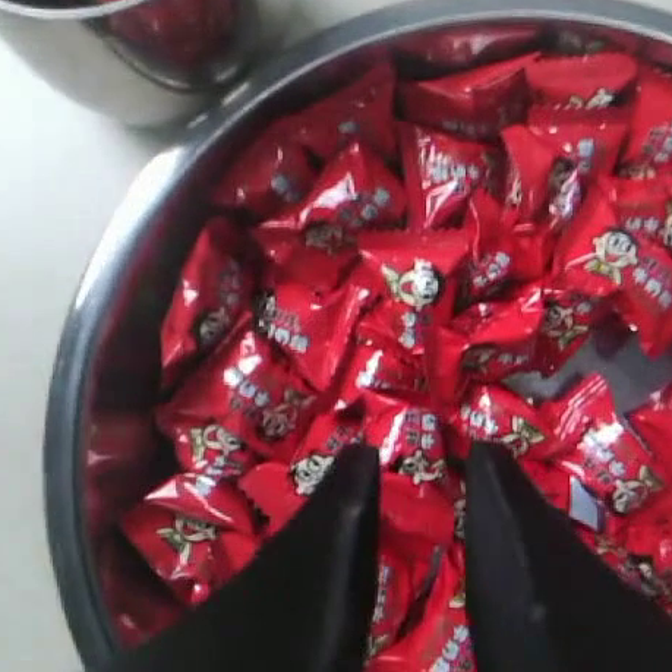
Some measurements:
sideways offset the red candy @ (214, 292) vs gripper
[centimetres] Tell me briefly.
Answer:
My estimate is 5.4 centimeters left.
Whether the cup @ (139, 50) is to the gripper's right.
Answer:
no
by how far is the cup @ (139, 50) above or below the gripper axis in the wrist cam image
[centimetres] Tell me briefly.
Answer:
The cup @ (139, 50) is 6.8 centimeters up.
